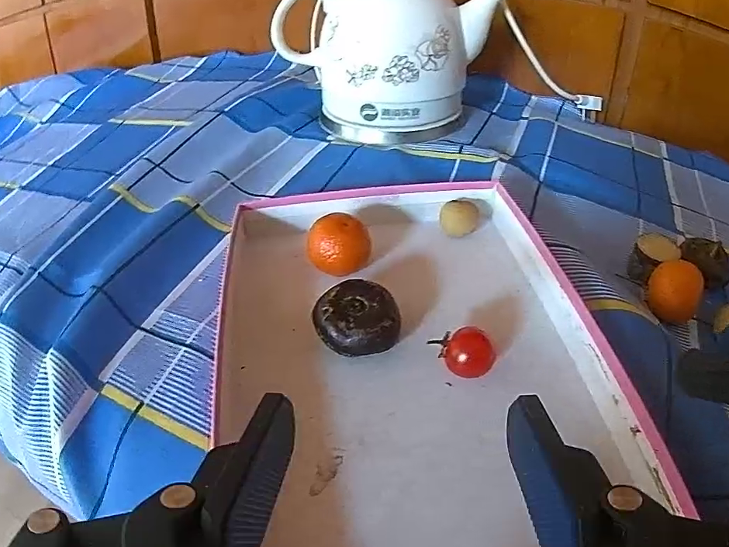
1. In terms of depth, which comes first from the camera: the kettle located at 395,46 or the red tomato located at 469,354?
the red tomato
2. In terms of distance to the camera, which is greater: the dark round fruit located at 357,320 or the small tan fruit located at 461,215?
the small tan fruit
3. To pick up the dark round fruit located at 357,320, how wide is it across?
4.5 cm
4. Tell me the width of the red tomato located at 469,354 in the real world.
2.4 cm
